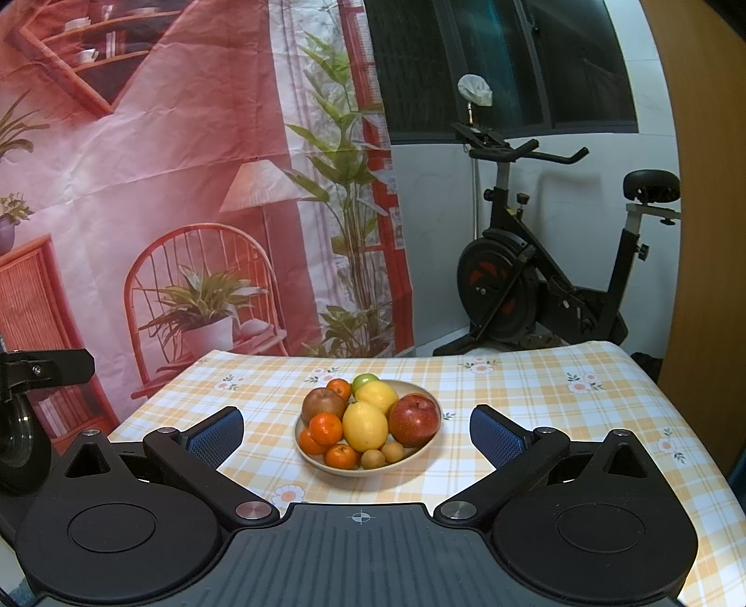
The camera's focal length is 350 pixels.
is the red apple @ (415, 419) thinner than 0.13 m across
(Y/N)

Y

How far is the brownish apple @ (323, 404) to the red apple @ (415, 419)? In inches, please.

They're about 4.8 in apart.

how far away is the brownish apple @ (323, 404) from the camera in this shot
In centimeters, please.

43.9 cm from the camera.

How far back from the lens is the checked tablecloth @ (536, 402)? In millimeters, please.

441 mm or so.

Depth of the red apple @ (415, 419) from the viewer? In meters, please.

0.384 m from the camera.

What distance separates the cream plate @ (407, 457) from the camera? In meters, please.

I'd say 0.391 m.

